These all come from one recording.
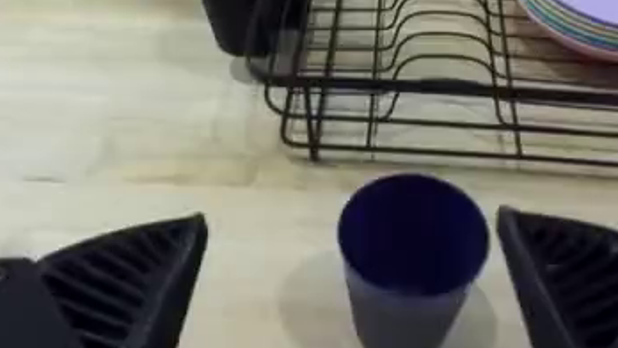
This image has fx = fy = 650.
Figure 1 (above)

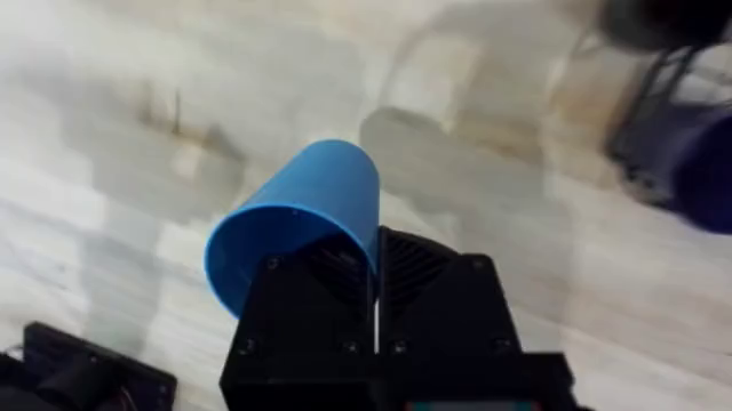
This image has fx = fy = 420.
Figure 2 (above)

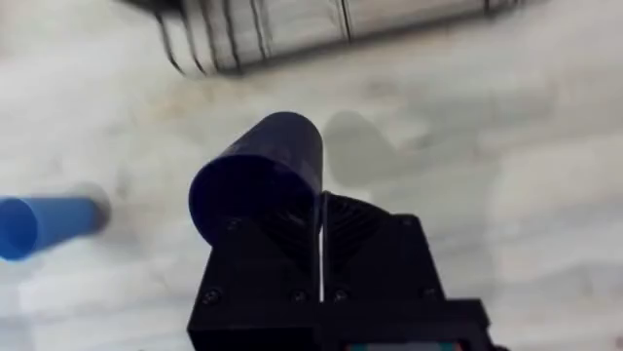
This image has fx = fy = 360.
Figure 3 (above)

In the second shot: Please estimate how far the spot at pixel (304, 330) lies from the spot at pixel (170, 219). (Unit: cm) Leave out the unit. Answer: 38.1
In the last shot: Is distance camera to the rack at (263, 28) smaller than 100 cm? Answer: yes
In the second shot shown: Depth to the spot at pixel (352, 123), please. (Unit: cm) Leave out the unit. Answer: 39.0
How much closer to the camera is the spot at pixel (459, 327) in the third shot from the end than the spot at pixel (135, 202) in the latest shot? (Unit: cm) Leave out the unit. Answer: 10.3
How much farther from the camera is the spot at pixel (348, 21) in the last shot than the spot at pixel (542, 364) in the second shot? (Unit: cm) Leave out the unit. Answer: 33.1
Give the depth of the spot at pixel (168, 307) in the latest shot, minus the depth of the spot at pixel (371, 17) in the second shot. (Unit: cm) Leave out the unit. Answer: 14.2
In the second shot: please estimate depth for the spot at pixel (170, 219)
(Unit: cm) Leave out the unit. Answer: 45.5
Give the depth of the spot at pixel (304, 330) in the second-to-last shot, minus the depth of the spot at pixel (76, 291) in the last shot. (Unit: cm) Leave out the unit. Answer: -39.2
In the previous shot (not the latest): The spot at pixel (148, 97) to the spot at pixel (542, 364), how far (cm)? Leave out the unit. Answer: 42.9
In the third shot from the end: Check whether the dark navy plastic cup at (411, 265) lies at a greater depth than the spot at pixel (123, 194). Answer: no
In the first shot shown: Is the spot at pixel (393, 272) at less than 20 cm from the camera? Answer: no
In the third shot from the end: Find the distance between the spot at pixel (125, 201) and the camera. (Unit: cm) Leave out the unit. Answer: 47.3
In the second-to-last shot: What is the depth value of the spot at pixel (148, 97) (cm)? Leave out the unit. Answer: 41.5
